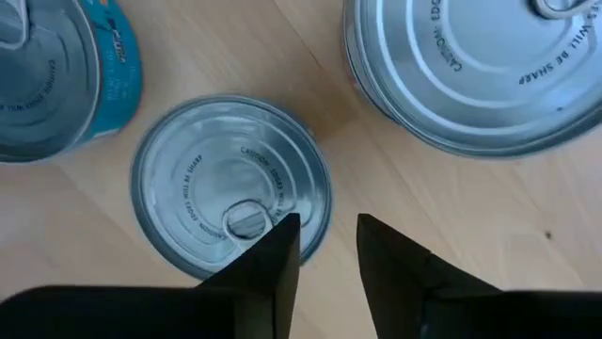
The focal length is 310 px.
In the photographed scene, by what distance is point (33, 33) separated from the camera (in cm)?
11.6

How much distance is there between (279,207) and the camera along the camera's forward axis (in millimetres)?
124

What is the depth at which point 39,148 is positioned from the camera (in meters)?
0.129

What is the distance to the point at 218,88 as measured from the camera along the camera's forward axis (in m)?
0.148

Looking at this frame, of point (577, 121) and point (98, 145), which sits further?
point (98, 145)

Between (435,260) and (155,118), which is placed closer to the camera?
(435,260)

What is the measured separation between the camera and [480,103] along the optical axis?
0.087 metres

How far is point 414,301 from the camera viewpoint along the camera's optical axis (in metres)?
0.063

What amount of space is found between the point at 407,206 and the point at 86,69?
159 millimetres

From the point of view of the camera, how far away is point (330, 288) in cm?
17.7

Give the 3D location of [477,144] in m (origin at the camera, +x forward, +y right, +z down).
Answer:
(0.092, 0.053, -0.008)

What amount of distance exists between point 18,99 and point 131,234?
84 millimetres

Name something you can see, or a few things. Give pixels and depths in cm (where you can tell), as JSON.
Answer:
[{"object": "silver-lidded tin", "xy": [230, 185]}, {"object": "blue-labelled tin", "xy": [56, 76], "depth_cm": 12.1}]

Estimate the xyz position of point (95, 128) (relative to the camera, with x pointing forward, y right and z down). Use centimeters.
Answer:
(13.1, -9.1, -1.9)

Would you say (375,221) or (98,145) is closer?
(375,221)

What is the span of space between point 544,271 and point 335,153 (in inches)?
5.36

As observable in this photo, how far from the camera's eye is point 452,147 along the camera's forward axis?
3.66 inches
